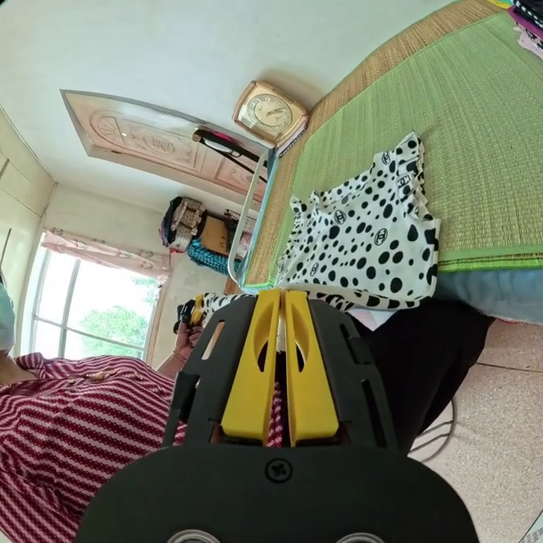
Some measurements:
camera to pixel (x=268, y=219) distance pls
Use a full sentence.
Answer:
From where the picture was taken, pixel (x=268, y=219) is about 124.4 centimeters away.
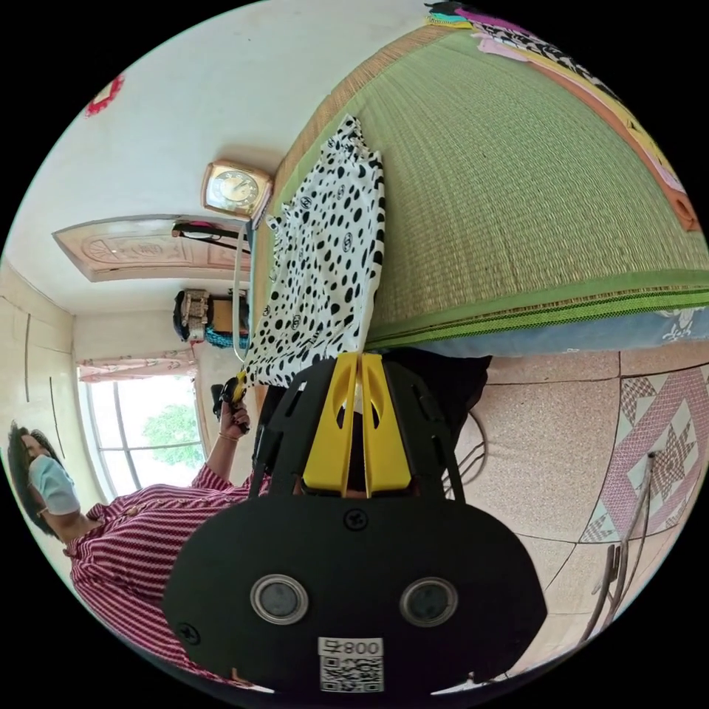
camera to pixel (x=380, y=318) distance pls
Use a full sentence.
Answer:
From where the picture was taken, pixel (x=380, y=318) is about 31.3 centimeters away.
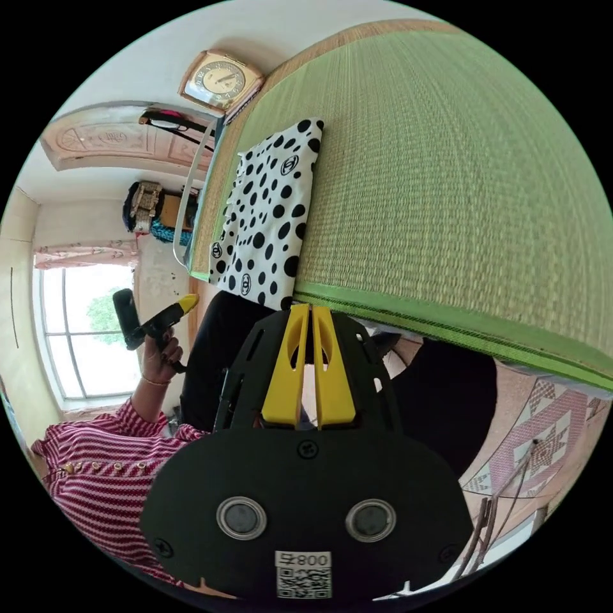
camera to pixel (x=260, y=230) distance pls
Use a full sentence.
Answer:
From where the picture was taken, pixel (x=260, y=230) is about 30.3 centimeters away.
